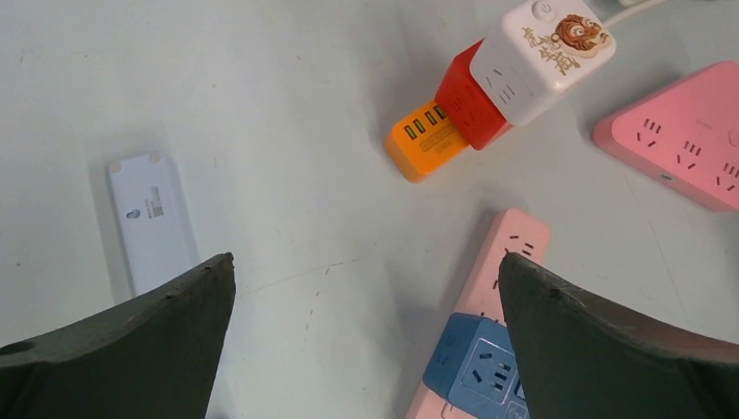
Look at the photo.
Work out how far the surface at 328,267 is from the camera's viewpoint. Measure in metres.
I'd estimate 0.364m.
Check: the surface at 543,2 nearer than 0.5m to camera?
yes
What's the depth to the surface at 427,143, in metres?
Looks like 0.360m.
